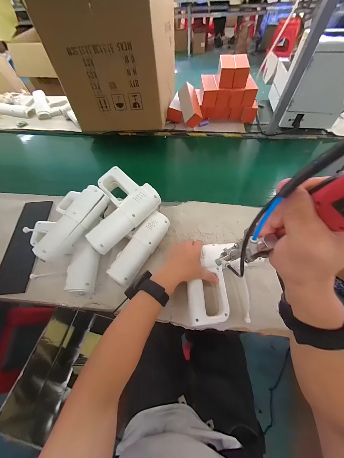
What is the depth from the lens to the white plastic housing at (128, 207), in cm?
47.9
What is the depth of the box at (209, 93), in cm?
79.6
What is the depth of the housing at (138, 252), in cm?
46.7
